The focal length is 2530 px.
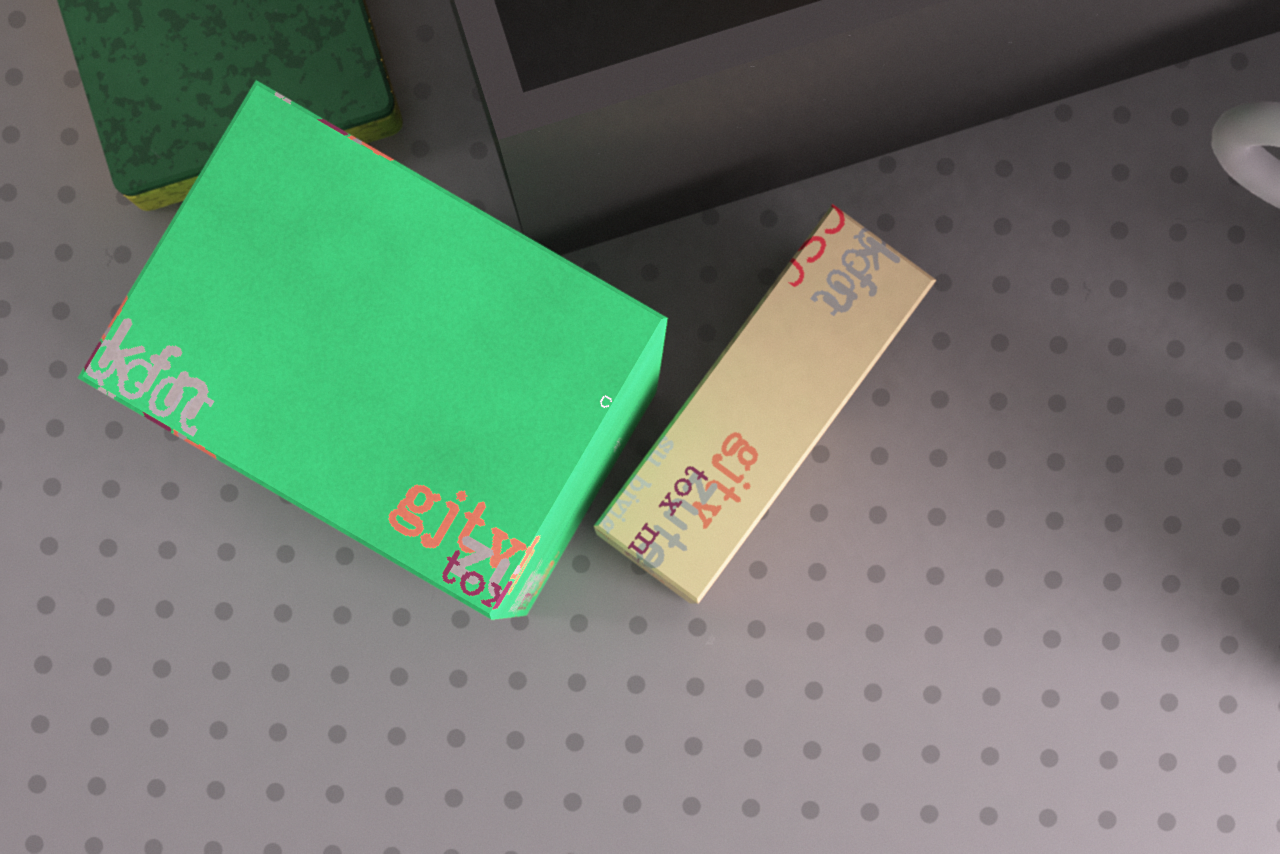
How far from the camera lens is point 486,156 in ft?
2.08

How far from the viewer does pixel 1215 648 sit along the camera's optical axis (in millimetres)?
626

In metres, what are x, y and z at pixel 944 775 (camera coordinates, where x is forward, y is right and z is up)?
(0.624, 0.075, -0.086)

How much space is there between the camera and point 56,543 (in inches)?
24.67

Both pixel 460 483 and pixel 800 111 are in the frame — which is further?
pixel 800 111

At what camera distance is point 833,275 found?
0.56 metres

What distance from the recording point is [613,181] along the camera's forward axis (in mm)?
547

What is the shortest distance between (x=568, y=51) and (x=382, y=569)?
13.7 cm

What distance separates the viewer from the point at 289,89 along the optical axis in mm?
605

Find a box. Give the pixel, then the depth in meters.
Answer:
(763, 405), 0.560 meters

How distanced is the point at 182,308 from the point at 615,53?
0.652 feet

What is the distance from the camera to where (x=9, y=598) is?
0.63 meters

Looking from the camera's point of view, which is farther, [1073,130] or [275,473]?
[1073,130]

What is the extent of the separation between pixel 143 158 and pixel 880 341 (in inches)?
7.19

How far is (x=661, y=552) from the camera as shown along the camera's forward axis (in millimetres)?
557

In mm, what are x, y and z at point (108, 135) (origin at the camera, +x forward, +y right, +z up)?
(604, -127, 70)

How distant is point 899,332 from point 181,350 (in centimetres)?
22.4

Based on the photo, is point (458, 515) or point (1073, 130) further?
point (1073, 130)
